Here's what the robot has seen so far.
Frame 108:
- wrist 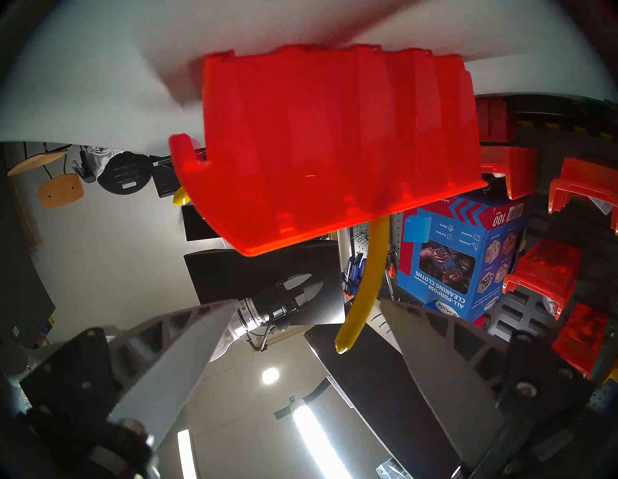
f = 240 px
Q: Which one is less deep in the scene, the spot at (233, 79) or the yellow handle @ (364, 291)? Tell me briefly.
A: The spot at (233, 79) sits closer.
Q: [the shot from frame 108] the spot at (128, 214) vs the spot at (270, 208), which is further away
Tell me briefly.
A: It's the spot at (128, 214).
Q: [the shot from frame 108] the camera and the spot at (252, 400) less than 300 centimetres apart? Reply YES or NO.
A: YES
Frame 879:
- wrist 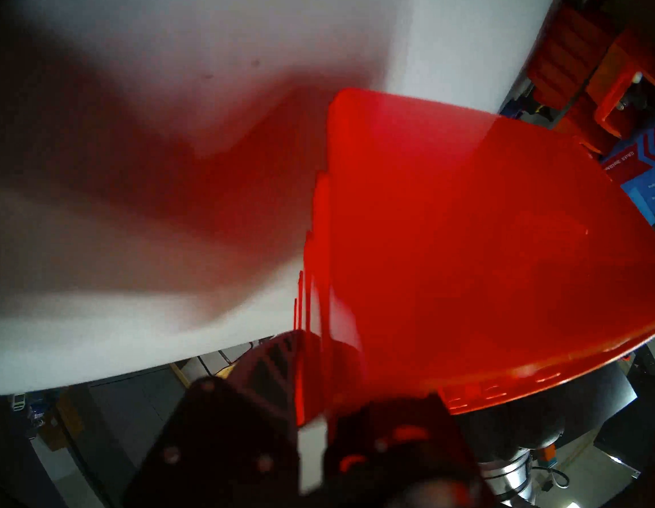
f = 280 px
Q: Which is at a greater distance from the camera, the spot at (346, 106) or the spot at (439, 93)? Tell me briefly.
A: It's the spot at (439, 93).
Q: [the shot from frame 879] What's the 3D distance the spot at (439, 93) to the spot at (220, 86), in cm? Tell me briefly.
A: Estimated: 16.2 centimetres.
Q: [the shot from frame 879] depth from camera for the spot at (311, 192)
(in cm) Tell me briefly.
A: It's 14.4 centimetres away.
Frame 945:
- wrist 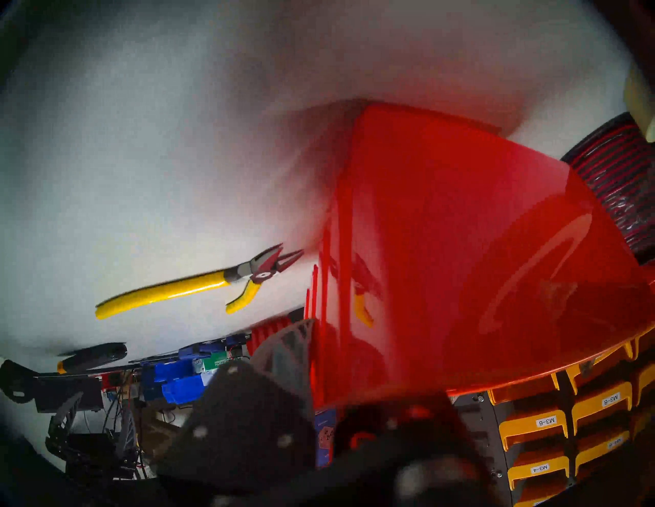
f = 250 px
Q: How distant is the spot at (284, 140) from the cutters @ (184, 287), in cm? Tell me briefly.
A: About 12.4 centimetres.
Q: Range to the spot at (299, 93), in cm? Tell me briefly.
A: I'd estimate 6.0 centimetres.
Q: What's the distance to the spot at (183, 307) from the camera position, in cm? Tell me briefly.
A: Around 22.6 centimetres.
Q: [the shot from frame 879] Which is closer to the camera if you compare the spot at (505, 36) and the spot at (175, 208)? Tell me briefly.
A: The spot at (175, 208) is closer to the camera.
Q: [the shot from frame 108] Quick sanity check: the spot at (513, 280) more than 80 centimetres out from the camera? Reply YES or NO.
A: NO
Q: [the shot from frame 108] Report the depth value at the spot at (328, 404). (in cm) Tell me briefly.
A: Around 201.7 centimetres.
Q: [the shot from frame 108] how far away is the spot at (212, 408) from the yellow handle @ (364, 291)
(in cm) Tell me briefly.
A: ~273.4 centimetres
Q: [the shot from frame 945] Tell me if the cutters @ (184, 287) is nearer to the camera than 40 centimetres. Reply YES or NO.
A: YES
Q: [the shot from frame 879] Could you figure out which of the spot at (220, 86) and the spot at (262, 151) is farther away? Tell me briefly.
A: The spot at (262, 151) is deeper.
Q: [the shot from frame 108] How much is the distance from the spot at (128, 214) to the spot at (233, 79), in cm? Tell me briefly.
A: About 285.4 centimetres apart.
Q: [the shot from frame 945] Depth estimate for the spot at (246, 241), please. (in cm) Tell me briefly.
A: About 13.3 centimetres.
